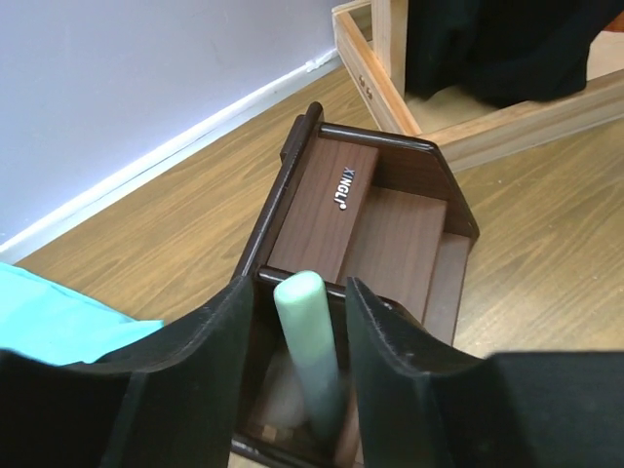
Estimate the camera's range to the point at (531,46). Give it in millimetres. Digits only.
295
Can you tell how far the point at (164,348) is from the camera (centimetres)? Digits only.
8.1
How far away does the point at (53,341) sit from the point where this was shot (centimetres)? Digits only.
32.6
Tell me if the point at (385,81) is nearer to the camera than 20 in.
yes
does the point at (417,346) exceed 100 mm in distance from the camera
no
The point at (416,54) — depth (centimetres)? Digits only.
35.1
